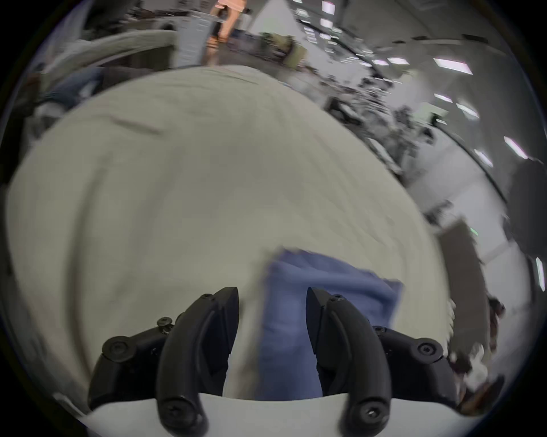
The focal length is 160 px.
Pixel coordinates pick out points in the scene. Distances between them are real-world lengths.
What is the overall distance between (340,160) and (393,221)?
25.1cm

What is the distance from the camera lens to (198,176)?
0.587 ft

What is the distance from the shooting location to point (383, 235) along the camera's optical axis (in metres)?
0.332

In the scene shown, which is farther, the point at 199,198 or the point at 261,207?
the point at 261,207

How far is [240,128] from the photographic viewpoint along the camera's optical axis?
10.63 inches

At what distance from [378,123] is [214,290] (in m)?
4.577

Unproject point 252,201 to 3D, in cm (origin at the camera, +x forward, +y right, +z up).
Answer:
(20.1, -2.7, 2.3)

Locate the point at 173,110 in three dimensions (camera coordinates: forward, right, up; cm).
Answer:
(21.5, -18.4, 20.1)

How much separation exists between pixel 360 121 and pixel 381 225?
497.7 cm

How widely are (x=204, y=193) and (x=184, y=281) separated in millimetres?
99

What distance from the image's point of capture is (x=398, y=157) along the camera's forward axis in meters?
2.081

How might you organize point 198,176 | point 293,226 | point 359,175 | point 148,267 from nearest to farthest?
point 148,267 → point 198,176 → point 293,226 → point 359,175

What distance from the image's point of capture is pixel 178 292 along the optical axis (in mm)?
114

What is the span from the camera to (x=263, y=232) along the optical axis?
0.187m

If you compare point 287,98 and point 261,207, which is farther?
point 287,98

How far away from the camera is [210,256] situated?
0.145m

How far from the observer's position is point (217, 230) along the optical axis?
16.1 centimetres

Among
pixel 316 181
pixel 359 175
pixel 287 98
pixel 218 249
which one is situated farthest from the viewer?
pixel 287 98

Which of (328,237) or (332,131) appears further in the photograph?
(332,131)

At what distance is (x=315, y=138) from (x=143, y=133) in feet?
1.340

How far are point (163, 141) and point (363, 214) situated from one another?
40.0 centimetres

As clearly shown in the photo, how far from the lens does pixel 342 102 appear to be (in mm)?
2716

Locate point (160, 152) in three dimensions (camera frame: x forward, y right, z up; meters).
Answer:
(0.166, -0.148, 0.087)
